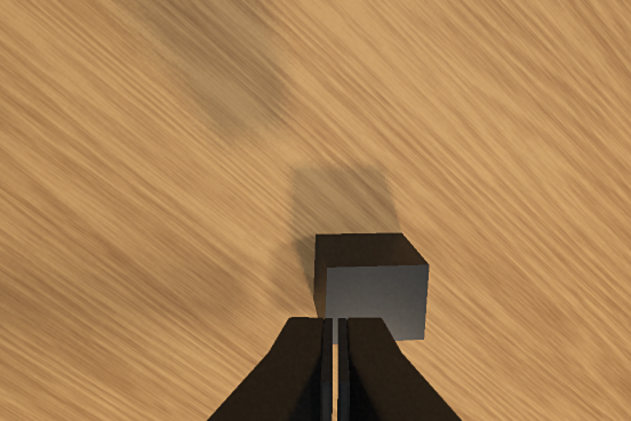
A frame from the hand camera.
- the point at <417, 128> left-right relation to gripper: right
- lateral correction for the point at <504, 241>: right
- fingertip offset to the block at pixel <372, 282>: right by 1 cm, up by 1 cm, forward by 3 cm
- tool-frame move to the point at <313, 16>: left by 1 cm, up by 8 cm, forward by 4 cm
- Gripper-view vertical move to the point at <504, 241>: up
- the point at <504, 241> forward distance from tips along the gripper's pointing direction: 6 cm
